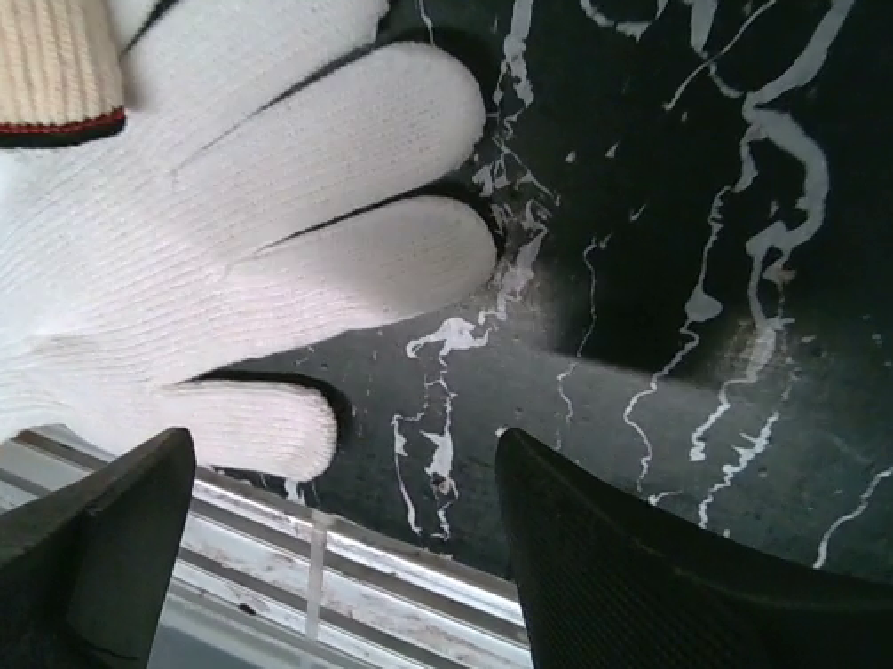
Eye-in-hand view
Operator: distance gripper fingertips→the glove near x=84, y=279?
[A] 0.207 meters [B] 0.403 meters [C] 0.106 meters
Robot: C
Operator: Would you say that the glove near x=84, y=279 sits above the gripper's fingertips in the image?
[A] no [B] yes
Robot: B
